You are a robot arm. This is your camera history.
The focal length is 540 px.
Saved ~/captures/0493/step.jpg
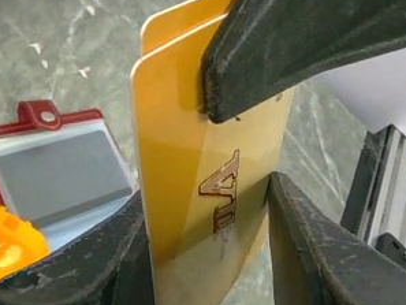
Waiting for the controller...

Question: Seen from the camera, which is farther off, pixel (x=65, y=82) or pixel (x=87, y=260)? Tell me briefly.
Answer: Pixel (x=65, y=82) is the more distant one.

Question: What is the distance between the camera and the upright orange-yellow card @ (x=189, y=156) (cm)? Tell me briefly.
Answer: 10.2 cm.

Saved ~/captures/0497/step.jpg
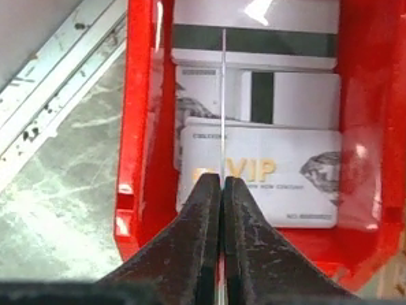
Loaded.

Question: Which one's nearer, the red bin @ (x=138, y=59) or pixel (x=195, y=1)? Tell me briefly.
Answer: It's the red bin @ (x=138, y=59).

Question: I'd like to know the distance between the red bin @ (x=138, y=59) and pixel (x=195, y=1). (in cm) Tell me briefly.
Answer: 7.3 cm or so.

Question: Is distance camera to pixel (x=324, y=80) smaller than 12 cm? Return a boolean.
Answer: false

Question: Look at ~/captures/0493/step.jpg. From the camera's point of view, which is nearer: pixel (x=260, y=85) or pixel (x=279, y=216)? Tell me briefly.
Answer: Pixel (x=260, y=85) is the nearer one.

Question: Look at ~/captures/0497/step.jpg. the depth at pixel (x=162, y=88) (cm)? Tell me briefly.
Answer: I'd estimate 28.0 cm.

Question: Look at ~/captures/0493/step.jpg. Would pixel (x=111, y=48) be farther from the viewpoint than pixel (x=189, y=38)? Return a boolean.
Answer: true

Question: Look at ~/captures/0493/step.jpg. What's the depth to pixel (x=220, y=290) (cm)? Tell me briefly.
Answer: Approximately 13.7 cm.

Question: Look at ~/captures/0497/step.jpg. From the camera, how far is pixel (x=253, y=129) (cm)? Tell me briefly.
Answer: Somewhere near 28.7 cm.

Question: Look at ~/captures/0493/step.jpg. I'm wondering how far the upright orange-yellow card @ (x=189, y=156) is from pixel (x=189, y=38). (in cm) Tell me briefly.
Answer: Looks like 2.4 cm.

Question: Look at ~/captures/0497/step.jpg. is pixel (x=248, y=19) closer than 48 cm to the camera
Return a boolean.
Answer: true

